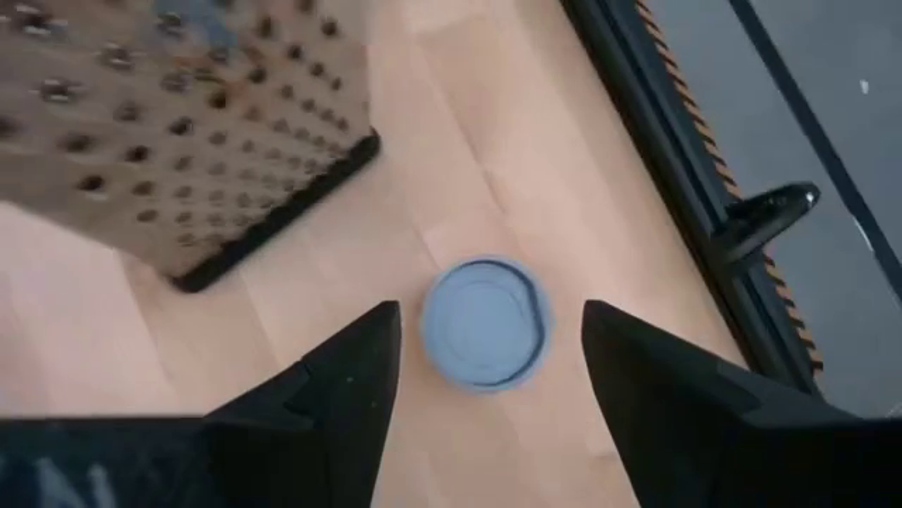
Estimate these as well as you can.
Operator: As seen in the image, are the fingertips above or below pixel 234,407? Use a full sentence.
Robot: In the image, the fingertips are above pixel 234,407.
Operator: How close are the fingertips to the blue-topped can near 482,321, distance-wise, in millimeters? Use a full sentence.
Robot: The blue-topped can near 482,321 lies roughly 121 mm from the fingertips.
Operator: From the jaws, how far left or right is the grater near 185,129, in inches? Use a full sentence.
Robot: The lateral shift required before the jaws line up with the grater near 185,129 is 3.5 in left.
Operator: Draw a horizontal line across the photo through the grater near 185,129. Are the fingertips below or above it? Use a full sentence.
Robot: In the photo, the fingertips are below the grater near 185,129.
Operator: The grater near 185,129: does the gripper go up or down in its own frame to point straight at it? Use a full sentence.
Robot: In the gripper frame, the vertical direction toward the grater near 185,129 is up.
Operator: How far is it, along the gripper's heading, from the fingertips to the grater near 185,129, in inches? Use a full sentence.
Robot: The fingertips would come level with the grater near 185,129 after a forward move of 1.7 in.
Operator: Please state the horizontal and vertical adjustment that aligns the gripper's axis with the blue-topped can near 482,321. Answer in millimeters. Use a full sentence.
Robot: To line the gripper up with the blue-topped can near 482,321 in its own frame, it should move 6 mm right and 57 mm down.
